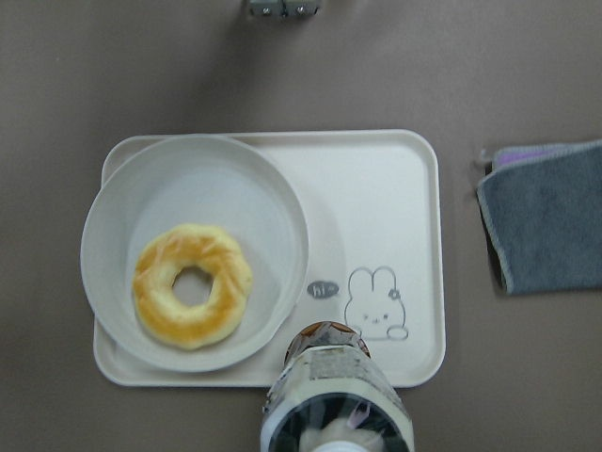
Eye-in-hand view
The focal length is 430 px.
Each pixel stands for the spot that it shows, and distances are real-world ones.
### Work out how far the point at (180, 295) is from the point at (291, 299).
~9.9cm

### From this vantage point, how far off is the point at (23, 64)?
~43.2cm

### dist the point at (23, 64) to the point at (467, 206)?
~45.2cm

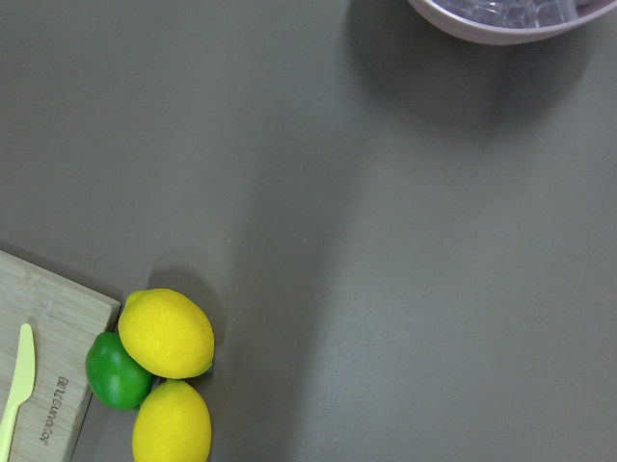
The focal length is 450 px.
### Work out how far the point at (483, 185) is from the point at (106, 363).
~35.7cm

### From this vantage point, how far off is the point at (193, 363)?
~37.5cm

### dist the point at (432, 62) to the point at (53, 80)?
~35.9cm

